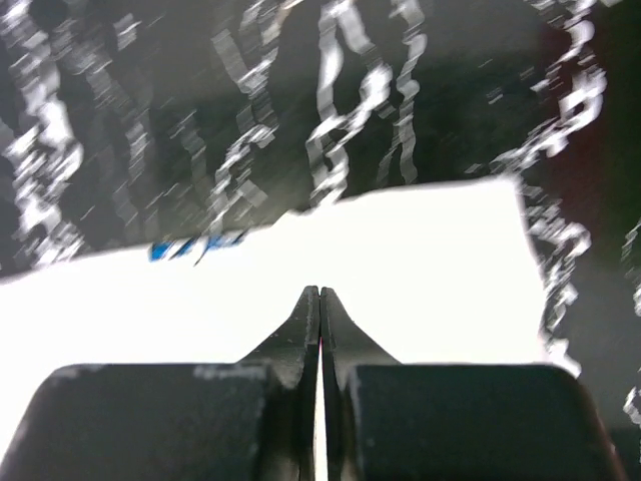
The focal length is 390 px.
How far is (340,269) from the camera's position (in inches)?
9.76

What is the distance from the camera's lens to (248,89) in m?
0.23

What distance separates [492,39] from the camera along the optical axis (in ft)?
0.66

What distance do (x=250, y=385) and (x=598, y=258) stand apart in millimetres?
239

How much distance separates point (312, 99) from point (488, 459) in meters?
0.22

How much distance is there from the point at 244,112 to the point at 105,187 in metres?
0.12

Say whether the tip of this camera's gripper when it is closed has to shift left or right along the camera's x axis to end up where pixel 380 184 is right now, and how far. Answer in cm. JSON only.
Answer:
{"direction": "right", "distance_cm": 3.4}

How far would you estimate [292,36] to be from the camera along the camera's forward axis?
223mm

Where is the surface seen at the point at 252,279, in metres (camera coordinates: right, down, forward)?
(-0.048, 0.023, 0.263)

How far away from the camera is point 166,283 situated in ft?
0.91

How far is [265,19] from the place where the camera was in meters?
0.22

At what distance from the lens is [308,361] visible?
0.08 metres

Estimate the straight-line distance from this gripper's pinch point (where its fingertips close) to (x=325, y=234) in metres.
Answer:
0.10

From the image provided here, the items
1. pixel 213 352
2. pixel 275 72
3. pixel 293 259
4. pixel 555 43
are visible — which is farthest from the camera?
pixel 213 352

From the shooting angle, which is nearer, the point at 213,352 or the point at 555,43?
the point at 555,43

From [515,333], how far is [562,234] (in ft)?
0.21

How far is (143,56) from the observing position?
24.5cm

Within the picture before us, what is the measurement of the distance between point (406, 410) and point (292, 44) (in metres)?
0.23

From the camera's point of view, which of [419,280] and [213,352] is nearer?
[419,280]

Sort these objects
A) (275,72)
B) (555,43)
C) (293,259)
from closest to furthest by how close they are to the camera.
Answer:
(555,43), (275,72), (293,259)

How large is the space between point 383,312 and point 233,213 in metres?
0.11

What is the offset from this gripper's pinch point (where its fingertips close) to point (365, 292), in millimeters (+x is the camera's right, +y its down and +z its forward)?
(27, 10, 98)

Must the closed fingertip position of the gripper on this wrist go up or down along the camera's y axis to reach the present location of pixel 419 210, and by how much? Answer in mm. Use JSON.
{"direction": "up", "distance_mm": 39}

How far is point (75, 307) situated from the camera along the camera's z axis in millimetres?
299

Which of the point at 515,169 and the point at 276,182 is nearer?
the point at 515,169

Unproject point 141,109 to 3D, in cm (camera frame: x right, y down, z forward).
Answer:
(-11.9, -8.8, 25.3)

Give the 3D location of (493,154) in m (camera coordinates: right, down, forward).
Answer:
(0.093, -0.049, 0.214)
